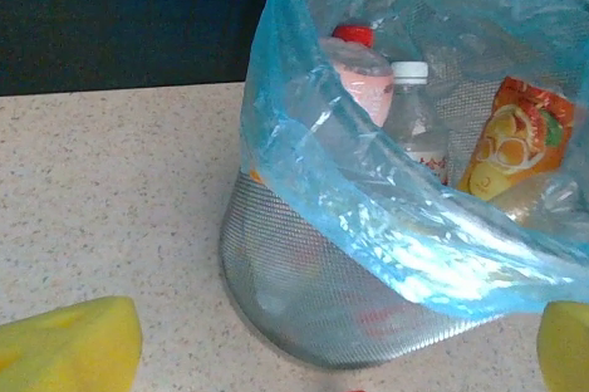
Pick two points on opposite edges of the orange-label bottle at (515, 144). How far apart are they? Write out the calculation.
Actual span ≈ 5.7 cm
Edges: (483, 131), (561, 163)
Apparent span = √((561 − 483)² + (163 − 131)²) = 84 px
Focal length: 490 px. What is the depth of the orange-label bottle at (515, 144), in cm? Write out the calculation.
Distance from the camera = focal length × actual span ÷ apparent span = 490 × 5.7 ÷ 84 = 33.2 cm
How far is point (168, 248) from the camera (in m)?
0.419
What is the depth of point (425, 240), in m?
0.187
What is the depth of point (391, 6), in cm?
36.5
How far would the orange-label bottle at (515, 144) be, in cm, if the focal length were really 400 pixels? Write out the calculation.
Distance from the camera = focal length × actual span ÷ apparent span = 400 × 5.7 ÷ 84 = 27.1 cm
